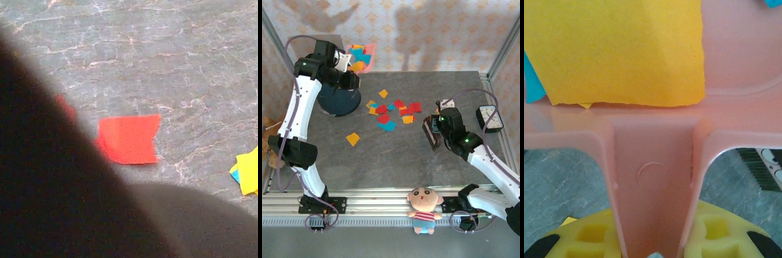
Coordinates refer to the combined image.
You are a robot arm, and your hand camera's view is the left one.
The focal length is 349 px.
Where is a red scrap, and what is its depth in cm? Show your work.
Location: (129, 138)
Opposite edges: (95, 139), (154, 139)
Apparent size = 154 - 95 = 59 px
True size ≈ 6.3 cm
Distance = focal length × true size / apparent size = 349 × 6.3 / 59 = 37.3 cm
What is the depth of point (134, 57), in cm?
43.8
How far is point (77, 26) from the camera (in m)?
0.479
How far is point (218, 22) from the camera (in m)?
0.463
